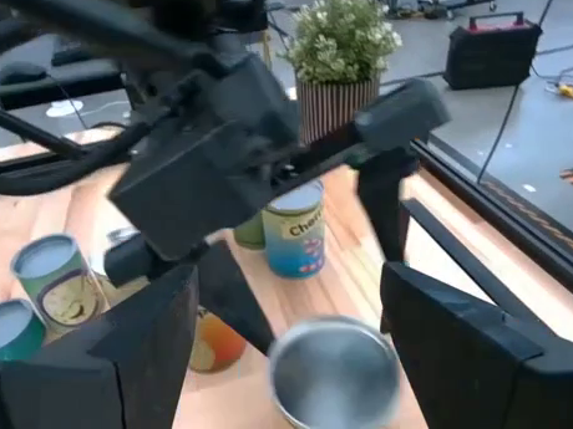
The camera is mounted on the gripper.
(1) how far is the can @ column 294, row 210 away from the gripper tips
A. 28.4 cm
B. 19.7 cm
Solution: A
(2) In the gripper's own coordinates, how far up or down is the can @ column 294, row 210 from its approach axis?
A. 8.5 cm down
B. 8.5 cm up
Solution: A
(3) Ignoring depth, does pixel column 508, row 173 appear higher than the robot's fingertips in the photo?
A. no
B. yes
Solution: B
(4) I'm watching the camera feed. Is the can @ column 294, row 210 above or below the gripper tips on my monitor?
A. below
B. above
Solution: B
